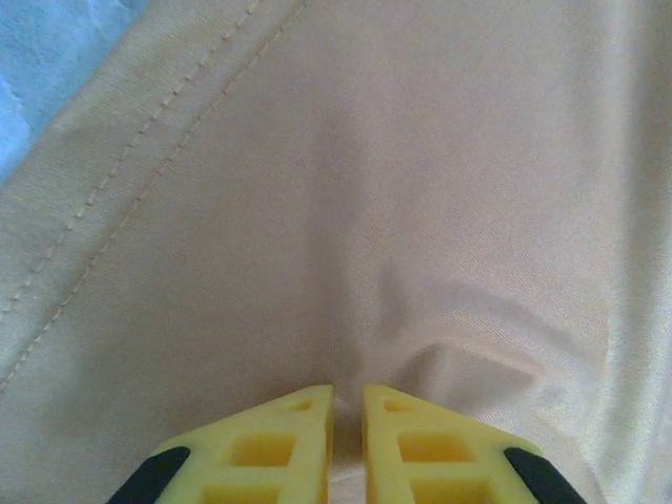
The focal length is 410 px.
Question: What distance is pixel <195, 357> from the camera at? Answer in millimetres. Digits only.
Answer: 85

Question: How far away from the viewer does pixel <473, 377> sit? Answer in millimetres. Digits only.
Answer: 110

Question: Give me the range from the camera to pixel <30, 278>. Answer in millimetres. Digits only.
Answer: 72

Question: So how far away from us is pixel <443, 168> in this picture? Answer in millimetres. Digits only.
Answer: 90

